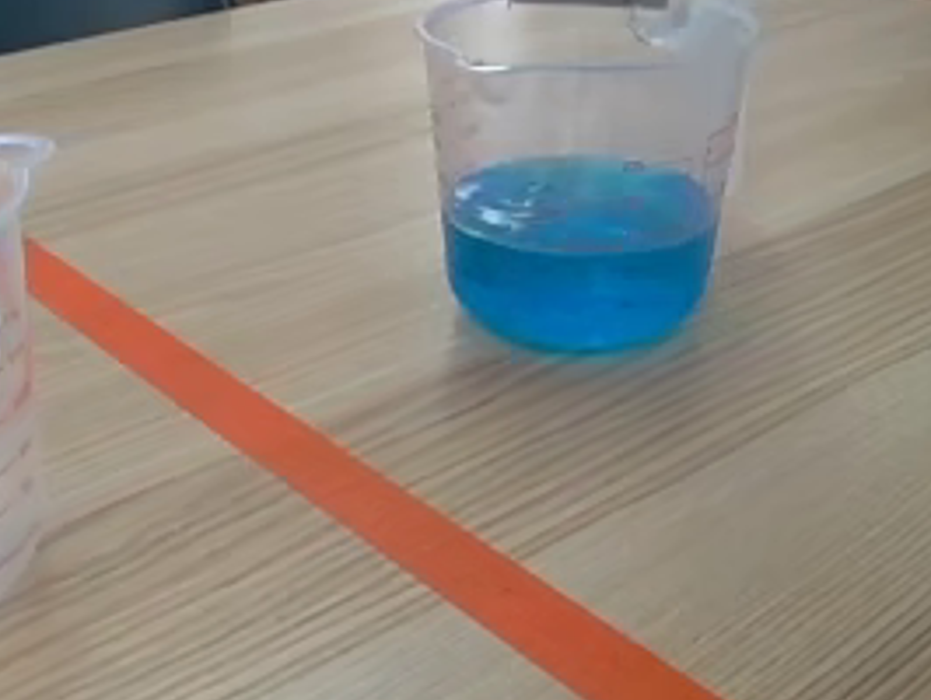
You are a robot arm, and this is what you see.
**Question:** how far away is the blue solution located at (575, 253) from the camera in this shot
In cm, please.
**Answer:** 36.8 centimetres

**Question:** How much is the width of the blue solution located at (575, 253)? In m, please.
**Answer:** 0.073 metres

